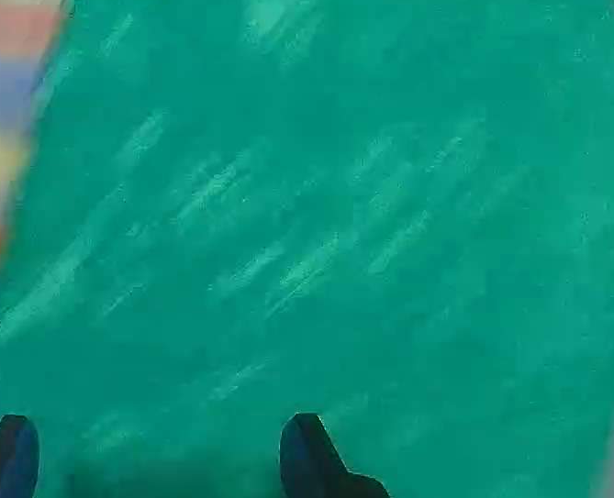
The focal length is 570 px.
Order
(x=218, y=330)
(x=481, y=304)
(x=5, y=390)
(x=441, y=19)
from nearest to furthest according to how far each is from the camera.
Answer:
(x=5, y=390), (x=218, y=330), (x=481, y=304), (x=441, y=19)

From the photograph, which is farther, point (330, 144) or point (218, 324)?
point (330, 144)

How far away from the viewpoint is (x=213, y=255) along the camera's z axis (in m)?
0.177

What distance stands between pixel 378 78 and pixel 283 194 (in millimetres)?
70

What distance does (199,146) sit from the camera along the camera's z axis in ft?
0.610

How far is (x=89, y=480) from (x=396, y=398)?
10.3 cm

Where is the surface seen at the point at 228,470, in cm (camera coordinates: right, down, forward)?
(-2.2, 6.7, 16.1)

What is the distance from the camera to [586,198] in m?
0.240

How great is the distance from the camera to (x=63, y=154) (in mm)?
167

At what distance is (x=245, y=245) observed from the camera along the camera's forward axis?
18.2cm

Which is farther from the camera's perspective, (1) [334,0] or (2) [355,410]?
(1) [334,0]

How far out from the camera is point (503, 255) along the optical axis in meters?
0.214

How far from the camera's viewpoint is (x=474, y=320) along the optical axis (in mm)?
202

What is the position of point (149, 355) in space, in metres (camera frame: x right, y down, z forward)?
(-0.046, 0.032, 0.161)

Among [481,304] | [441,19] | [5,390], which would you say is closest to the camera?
[5,390]

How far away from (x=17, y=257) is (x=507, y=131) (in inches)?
7.96

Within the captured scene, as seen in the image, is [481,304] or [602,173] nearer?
[481,304]

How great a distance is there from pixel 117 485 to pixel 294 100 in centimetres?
14.6

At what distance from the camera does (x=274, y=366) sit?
0.175 m

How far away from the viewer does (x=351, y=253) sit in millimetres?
195

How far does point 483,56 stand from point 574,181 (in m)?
0.070

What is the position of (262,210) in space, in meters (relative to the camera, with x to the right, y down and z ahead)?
(-0.015, -0.013, 0.188)

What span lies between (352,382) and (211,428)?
1.94 inches
